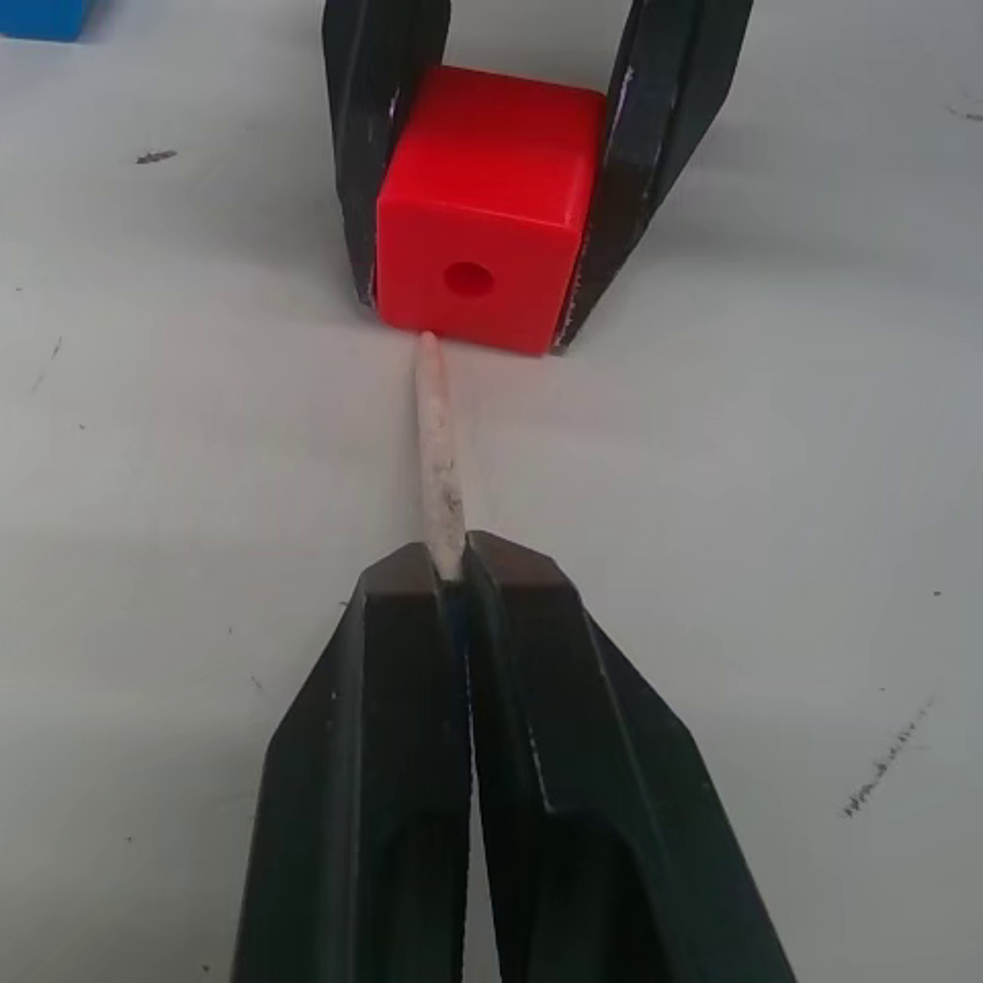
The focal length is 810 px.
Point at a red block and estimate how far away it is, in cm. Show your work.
Pixel: (488, 185)
Endpoints: (457, 336), (509, 77)
Size in the image = √((509 − 457)² + (336 − 77)²) = 264 px
Physical size ≈ 3.9 cm
Distance from the camera = focal length × physical size ÷ size in the image = 810 × 3.9 ÷ 264 = 12.0 cm
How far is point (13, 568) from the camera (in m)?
0.114
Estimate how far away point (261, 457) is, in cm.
12.1
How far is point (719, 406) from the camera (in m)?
0.124
